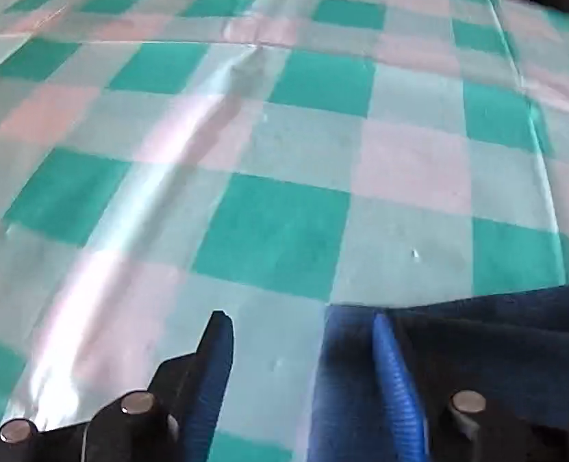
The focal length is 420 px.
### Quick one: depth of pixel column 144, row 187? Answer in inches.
approx. 8.0 inches

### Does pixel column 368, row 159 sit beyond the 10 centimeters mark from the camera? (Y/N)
Y

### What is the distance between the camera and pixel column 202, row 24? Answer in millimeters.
approx. 310 millimeters

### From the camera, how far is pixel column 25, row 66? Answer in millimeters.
approx. 276 millimeters

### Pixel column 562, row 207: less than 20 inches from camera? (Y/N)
Y

